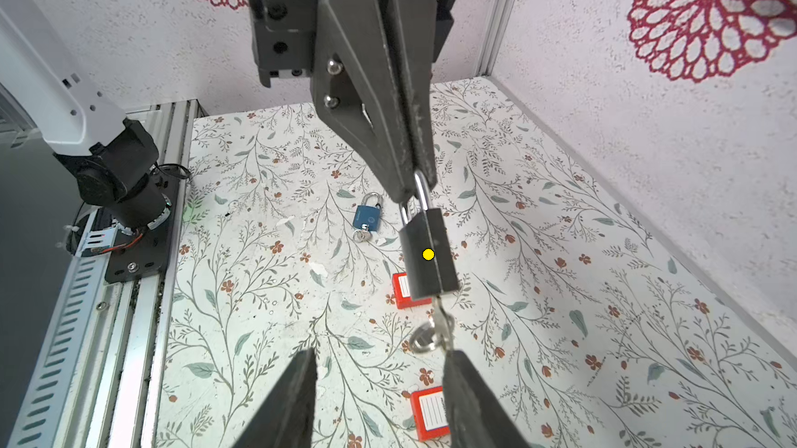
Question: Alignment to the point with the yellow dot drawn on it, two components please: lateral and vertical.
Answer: Right by 18 mm and up by 20 mm

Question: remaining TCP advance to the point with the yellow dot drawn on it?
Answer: 26 mm

